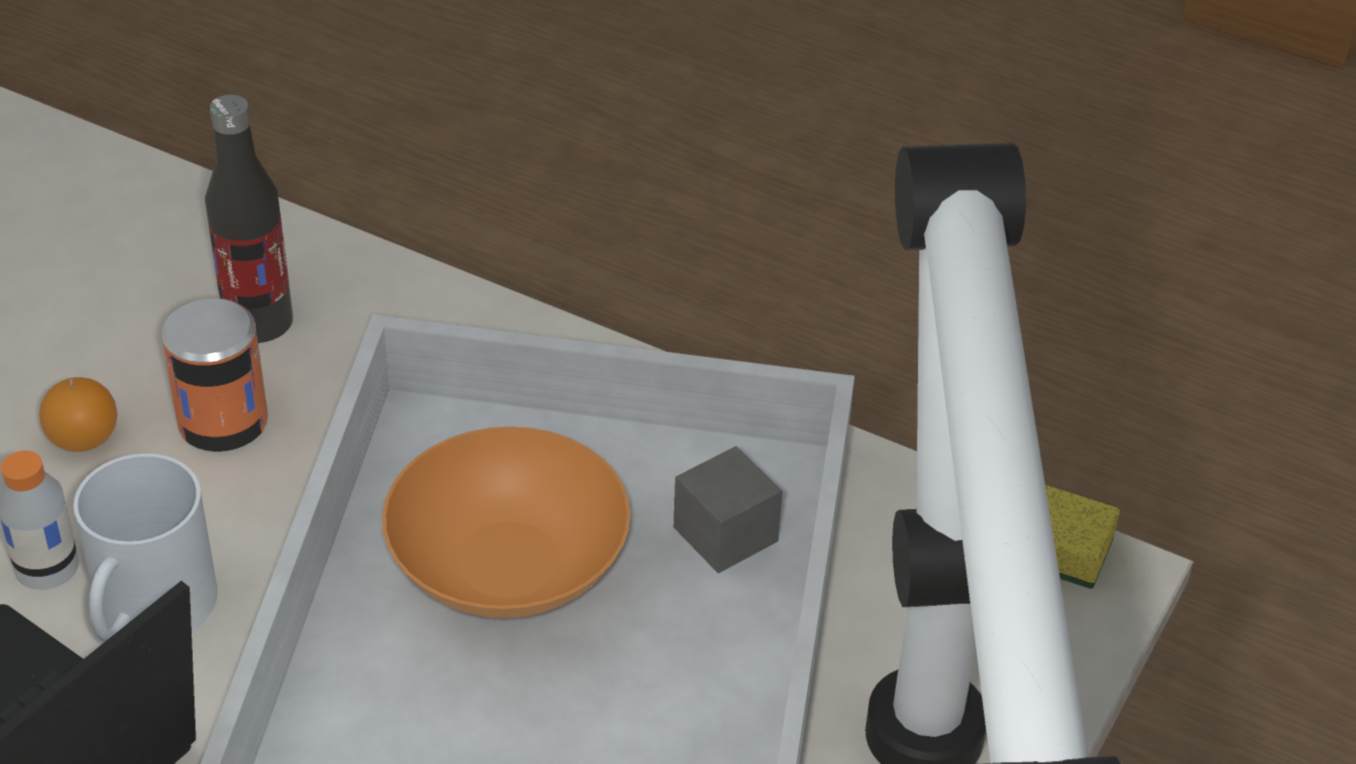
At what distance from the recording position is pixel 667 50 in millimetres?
3527

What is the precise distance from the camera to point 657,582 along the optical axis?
5.840 feet

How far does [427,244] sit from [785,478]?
4.641 feet

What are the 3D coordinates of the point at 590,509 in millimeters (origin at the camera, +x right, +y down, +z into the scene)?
(-69, 100, 1802)

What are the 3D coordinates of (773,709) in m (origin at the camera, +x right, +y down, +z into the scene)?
(0.071, 0.242, 1.693)

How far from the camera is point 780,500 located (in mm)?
1779

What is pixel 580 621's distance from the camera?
174.9 centimetres

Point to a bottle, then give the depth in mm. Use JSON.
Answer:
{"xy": [246, 224], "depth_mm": 1877}

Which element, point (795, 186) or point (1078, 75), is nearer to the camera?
point (795, 186)

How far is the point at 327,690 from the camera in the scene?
169.5 cm

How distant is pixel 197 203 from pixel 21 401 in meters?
0.284

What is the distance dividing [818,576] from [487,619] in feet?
0.849

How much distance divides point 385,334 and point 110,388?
0.244 metres

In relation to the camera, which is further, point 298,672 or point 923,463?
point 298,672

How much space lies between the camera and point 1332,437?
295.3cm

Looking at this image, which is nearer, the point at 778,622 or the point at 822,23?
the point at 778,622

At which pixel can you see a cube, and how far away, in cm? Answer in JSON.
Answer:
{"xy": [726, 509], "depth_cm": 175.6}

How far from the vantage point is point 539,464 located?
182.4 cm

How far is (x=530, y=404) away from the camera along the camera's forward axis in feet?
6.274
